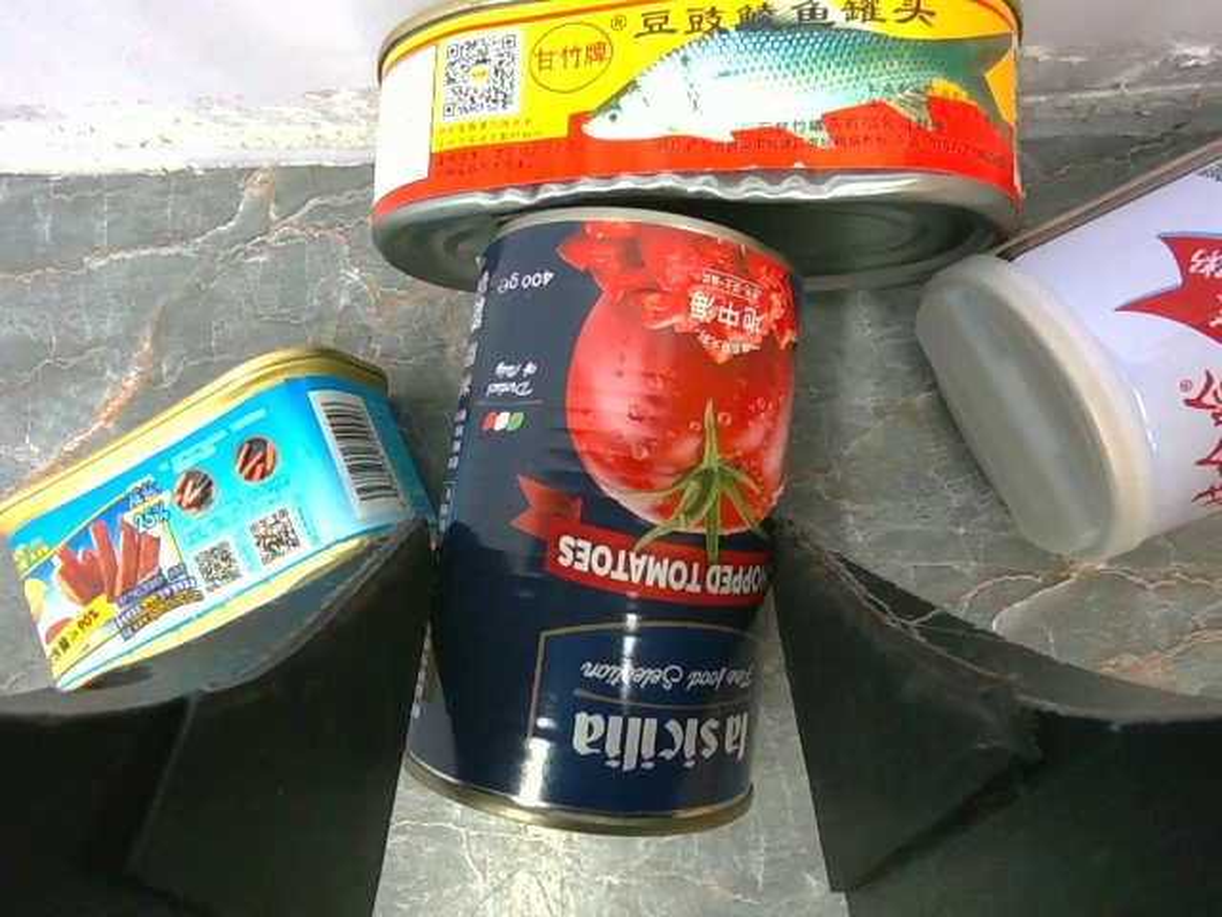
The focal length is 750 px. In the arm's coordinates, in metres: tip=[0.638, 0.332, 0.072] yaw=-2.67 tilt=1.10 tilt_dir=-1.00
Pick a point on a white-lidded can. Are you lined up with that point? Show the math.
White-lidded can: pixel (1072, 342)
Spot straight below the gripper: (601, 544)
Gap right in the image ≈ 0.084 m
Gap up in the image ≈ 0.031 m
Image right, in the arm's axes = (cos(yaw), sin(yaw)) = (cos(-2.67), sin(-2.67)) = (-0.891, -0.454)
Image up, in the arm's axes = (-sin(yaw), cos(yaw)) = (0.454, -0.891)
Move = gap right · image right + gap up · image up = 0.084 · (-0.891, -0.454) + 0.031 · (0.454, -0.891) = (-0.061, -0.066) m
Target = tip + move = (0.638, 0.332) + (-0.061, -0.066) = (0.577, 0.266) m
Distance to move = √((-0.061)² + (-0.066)²) = 0.090 m
Lined up (within 0.02 m)? 0.090 ≥ 0.02, so no
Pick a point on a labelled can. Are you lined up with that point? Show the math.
Labelled can: pixel (617, 472)
Spot straight below the gripper: (601, 544)
Gap right in the image ≈ 0.007 m
Gap up in the image ≈ 0.010 m
Image right, in the arm's axes = (cos(yaw), sin(yaw)) = (cos(-2.67), sin(-2.67)) = (-0.891, -0.454)
Image up, in the arm's axes = (-sin(yaw), cos(yaw)) = (0.454, -0.891)
Move = gap right · image right + gap up · image up = 0.007 · (-0.891, -0.454) + 0.010 · (0.454, -0.891) = (-0.002, -0.012) m
Target = tip + move = (0.638, 0.332) + (-0.002, -0.012) = (0.636, 0.320) m
Distance to move = √((-0.002)² + (-0.012)²) = 0.012 m
Lined up (within 0.02 m)? 0.012 < 0.02, so yes
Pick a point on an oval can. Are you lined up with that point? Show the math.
Oval can: pixel (249, 488)
Spot straight below the gripper: (601, 544)
Gap right in the image ≈ -0.080 m
Gap up in the image ≈ 0.014 m
Image right, in the arm's axes = (cos(yaw), sin(yaw)) = (cos(-2.67), sin(-2.67)) = (-0.891, -0.454)
Image up, in the arm's axes = (-sin(yaw), cos(yaw)) = (0.454, -0.891)
Move = gap right · image right + gap up · image up = -0.080 · (-0.891, -0.454) + 0.014 · (0.454, -0.891) = (0.078, 0.024) m
Target = tip + move = (0.638, 0.332) + (0.078, 0.024) = (0.716, 0.356) m
Distance to move = √(0.078² + 0.024²) = 0.082 m
Lined up (within 0.02 m)? 0.082 ≥ 0.02, so no
